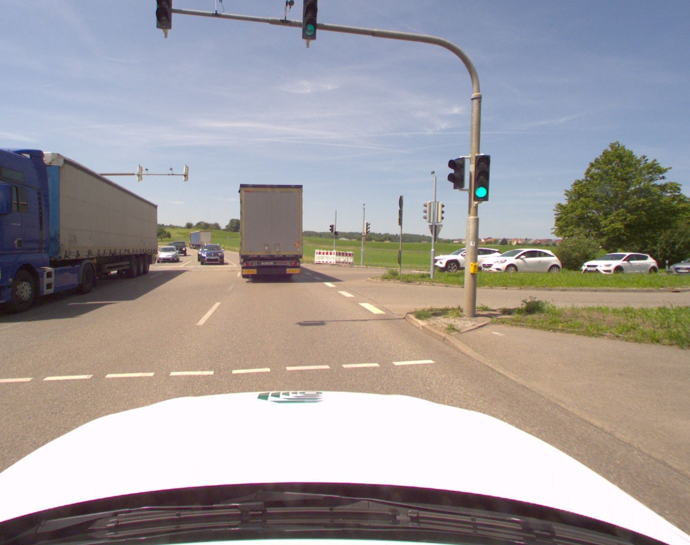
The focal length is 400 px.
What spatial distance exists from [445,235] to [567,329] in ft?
33.1

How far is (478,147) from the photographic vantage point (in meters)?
8.06

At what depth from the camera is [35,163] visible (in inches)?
352

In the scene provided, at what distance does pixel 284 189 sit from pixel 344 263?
16.4m

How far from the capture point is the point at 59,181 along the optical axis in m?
9.86

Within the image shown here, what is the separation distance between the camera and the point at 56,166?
9807 millimetres

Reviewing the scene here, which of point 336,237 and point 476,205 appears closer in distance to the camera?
point 476,205

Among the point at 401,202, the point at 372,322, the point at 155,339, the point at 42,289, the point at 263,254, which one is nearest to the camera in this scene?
the point at 155,339

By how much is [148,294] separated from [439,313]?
29.2 ft

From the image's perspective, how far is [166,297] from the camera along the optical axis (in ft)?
37.2

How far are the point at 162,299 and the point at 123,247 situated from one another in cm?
620

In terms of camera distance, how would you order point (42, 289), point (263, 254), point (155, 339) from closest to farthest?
point (155, 339)
point (42, 289)
point (263, 254)

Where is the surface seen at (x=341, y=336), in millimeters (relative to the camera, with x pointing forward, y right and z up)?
(6871, -128, -1045)

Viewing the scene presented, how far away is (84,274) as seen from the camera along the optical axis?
1159cm

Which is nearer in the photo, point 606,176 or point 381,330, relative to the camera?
point 381,330

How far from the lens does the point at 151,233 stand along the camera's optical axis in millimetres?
20671

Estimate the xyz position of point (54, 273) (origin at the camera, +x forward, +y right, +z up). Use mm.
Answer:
(9559, -7729, -63)

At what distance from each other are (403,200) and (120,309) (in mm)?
12212

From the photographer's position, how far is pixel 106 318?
26.5 feet

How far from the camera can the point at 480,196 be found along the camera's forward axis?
311 inches

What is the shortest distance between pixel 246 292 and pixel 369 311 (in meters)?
5.19

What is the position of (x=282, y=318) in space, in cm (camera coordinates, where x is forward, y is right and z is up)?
(838, -138, -95)

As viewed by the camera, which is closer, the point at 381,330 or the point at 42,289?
the point at 381,330
